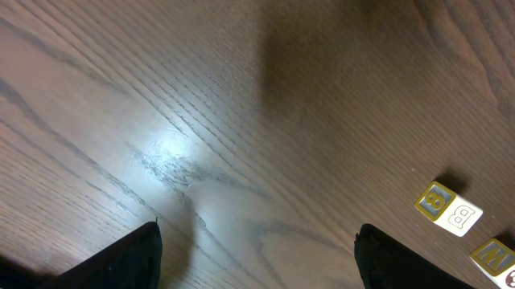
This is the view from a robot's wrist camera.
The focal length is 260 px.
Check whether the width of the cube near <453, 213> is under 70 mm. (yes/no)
yes
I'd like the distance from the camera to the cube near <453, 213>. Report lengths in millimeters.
The photo places the cube near <453, 213> at a depth of 209 mm.
